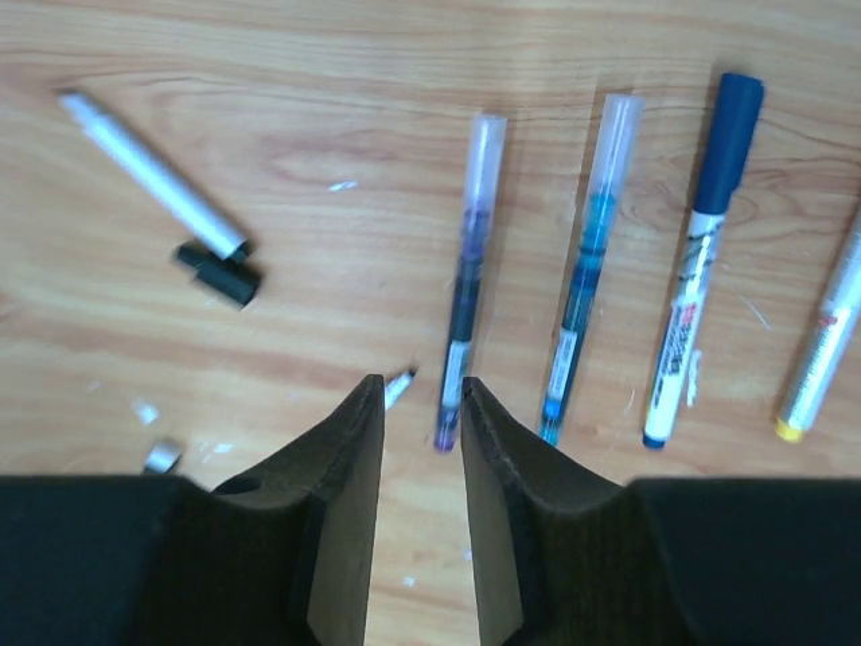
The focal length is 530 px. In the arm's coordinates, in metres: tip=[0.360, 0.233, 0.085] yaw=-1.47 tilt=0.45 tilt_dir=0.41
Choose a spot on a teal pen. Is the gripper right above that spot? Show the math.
Teal pen: at (620, 120)
Spot straight below the gripper: (434, 299)
Offset right in the image ~ 0.058 m
Offset up in the image ~ 0.069 m
Image right, in the arm's axes = (cos(yaw), sin(yaw)) = (cos(-1.47), sin(-1.47)) = (0.101, -0.995)
Image up, in the arm's axes = (-sin(yaw), cos(yaw)) = (0.995, 0.101)
Move = offset right * image right + offset up * image up = 0.058 * (0.101, -0.995) + 0.069 * (0.995, 0.101) = (0.075, -0.051) m
Target = tip + move = (0.360, 0.233) + (0.075, -0.051) = (0.435, 0.182) m
Distance to move = sqrt(0.075**2 + (-0.051)**2) = 0.091 m
Lined up (within 0.02 m)? 0.091 >= 0.02, so no
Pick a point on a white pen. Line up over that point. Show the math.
White pen: at (190, 207)
Spot straight below the gripper: (434, 299)
Offset right in the image ~ -0.093 m
Offset up in the image ~ 0.036 m
Image right, in the arm's axes = (cos(yaw), sin(yaw)) = (cos(-1.47), sin(-1.47)) = (0.101, -0.995)
Image up, in the arm's axes = (-sin(yaw), cos(yaw)) = (0.995, 0.101)
Move = offset right * image right + offset up * image up = -0.093 * (0.101, -0.995) + 0.036 * (0.995, 0.101) = (0.026, 0.096) m
Target = tip + move = (0.360, 0.233) + (0.026, 0.096) = (0.386, 0.329) m
Distance to move = sqrt(0.026**2 + 0.096**2) = 0.099 m
Lined up before moving (within 0.02 m)? 0.099 >= 0.02, so no
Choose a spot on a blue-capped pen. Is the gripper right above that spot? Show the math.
Blue-capped pen: at (743, 93)
Spot straight below the gripper: (434, 299)
Offset right in the image ~ 0.092 m
Offset up in the image ~ 0.078 m
Image right, in the arm's axes = (cos(yaw), sin(yaw)) = (cos(-1.47), sin(-1.47)) = (0.101, -0.995)
Image up, in the arm's axes = (-sin(yaw), cos(yaw)) = (0.995, 0.101)
Move = offset right * image right + offset up * image up = 0.092 * (0.101, -0.995) + 0.078 * (0.995, 0.101) = (0.087, -0.084) m
Target = tip + move = (0.360, 0.233) + (0.087, -0.084) = (0.447, 0.149) m
Distance to move = sqrt(0.087**2 + (-0.084)**2) = 0.121 m
Lined up (within 0.02 m)? 0.121 >= 0.02, so no
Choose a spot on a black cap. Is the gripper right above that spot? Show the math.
Black cap: at (232, 279)
Spot straight below the gripper: (434, 299)
Offset right in the image ~ -0.080 m
Offset up in the image ~ 0.008 m
Image right, in the arm's axes = (cos(yaw), sin(yaw)) = (cos(-1.47), sin(-1.47)) = (0.101, -0.995)
Image up, in the arm's axes = (-sin(yaw), cos(yaw)) = (0.995, 0.101)
Move = offset right * image right + offset up * image up = -0.080 * (0.101, -0.995) + 0.008 * (0.995, 0.101) = (0.000, 0.080) m
Target = tip + move = (0.360, 0.233) + (0.000, 0.080) = (0.360, 0.313) m
Distance to move = sqrt(0.000**2 + 0.080**2) = 0.080 m
Lined up (within 0.02 m)? 0.080 >= 0.02, so no
